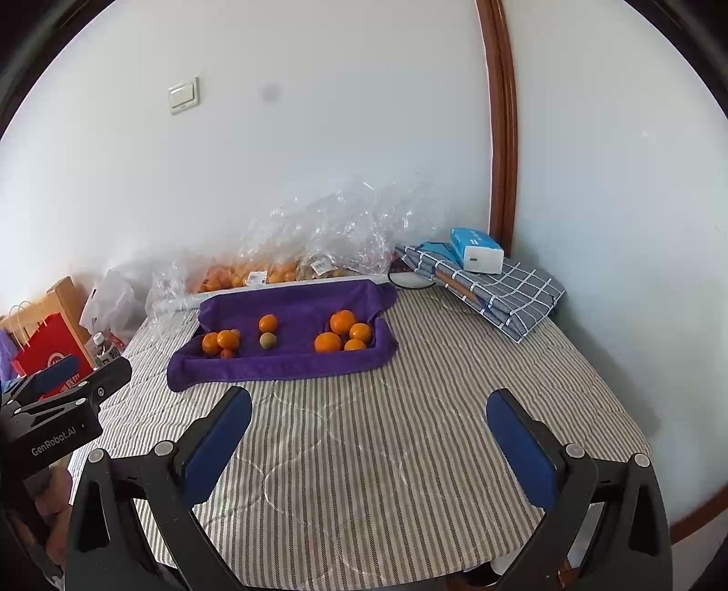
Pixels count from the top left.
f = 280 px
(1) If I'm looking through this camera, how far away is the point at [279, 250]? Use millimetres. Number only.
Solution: 641
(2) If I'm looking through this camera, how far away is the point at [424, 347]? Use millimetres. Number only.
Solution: 430
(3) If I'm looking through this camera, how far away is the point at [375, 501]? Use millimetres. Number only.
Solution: 236
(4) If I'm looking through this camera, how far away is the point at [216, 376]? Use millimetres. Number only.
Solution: 378
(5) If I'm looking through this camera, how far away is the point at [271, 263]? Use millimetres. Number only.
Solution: 630
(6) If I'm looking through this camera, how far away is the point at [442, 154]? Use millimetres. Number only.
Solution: 615
